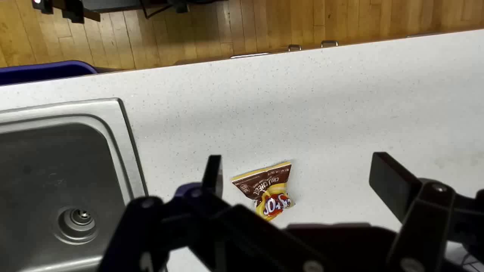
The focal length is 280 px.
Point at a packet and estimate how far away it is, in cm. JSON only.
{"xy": [261, 183], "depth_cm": 54.0}
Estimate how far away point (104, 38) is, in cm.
124.9
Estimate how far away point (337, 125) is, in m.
0.581
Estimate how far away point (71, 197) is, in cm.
67.6
